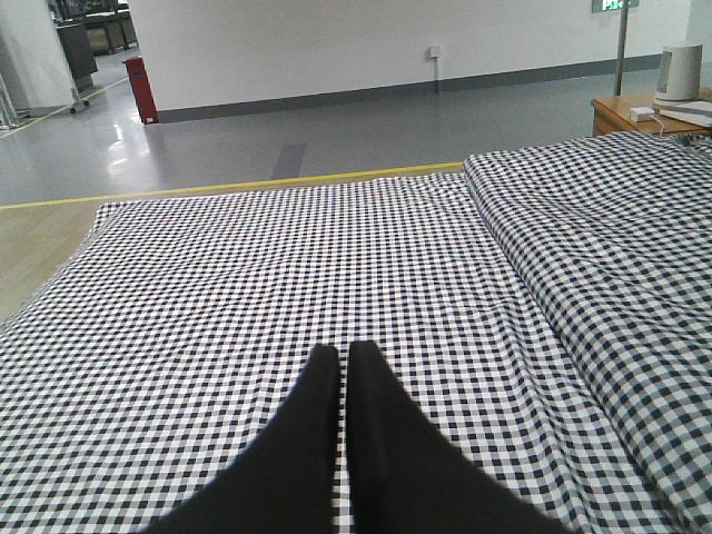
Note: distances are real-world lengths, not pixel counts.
Next, the distance between the point at (91, 185) and the point at (175, 240). -> 2.48 metres.
What's the camera depth reading for the point at (366, 225)? -> 1.26 metres.
Compute the norm of the vector from the point at (146, 207) to the point at (549, 468). -> 1.27 metres.
Camera distance of the point at (91, 185)? -> 3.48 metres.
